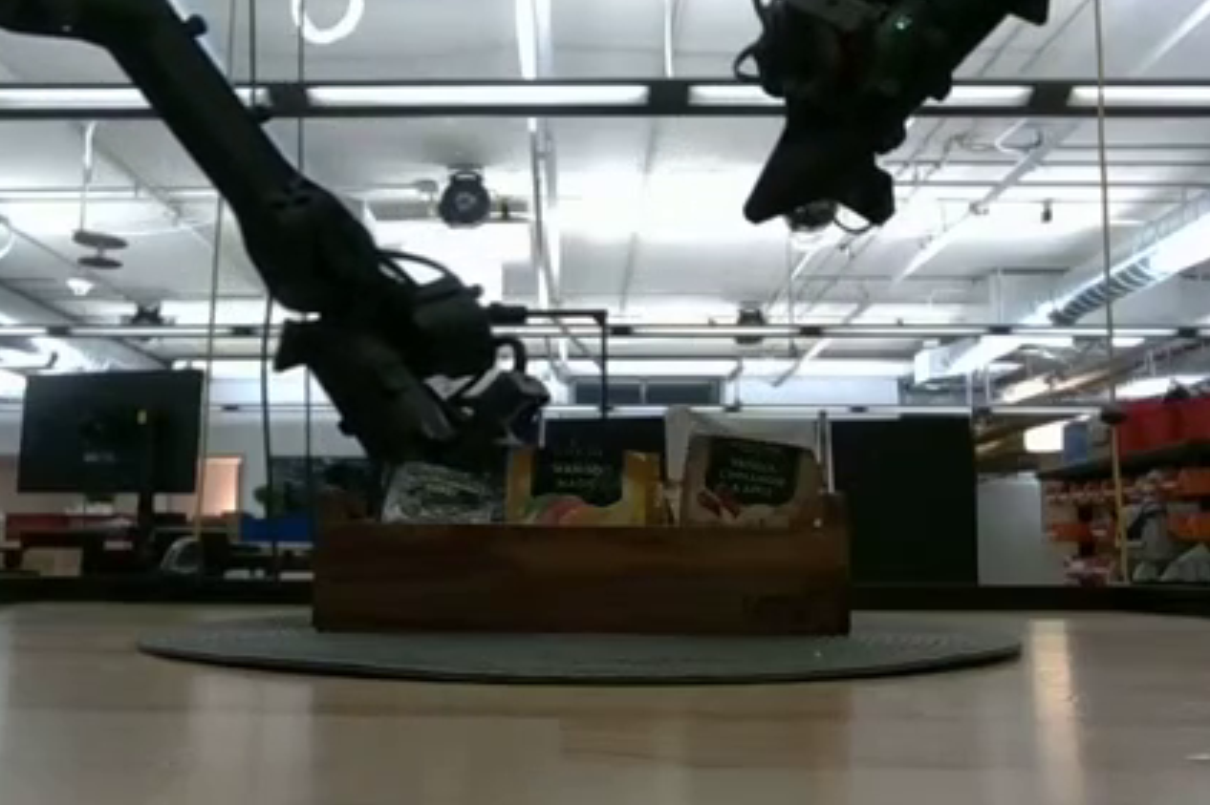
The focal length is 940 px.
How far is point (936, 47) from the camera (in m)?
0.542
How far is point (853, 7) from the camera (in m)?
0.486
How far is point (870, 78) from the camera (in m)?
0.508
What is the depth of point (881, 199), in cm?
61.0
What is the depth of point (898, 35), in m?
0.547
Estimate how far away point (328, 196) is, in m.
0.602
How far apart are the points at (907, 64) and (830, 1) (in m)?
0.081
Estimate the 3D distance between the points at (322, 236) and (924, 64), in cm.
37.8
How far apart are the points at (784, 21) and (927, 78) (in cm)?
10.1
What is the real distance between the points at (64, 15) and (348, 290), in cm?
22.6
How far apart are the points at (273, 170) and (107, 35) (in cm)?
11.6
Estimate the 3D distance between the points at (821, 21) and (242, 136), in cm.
34.7
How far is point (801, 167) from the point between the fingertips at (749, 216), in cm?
4.1
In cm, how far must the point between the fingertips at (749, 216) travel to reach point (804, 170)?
4.1
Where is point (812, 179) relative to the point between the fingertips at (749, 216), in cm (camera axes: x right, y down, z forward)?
3.4, -1.8, -1.7
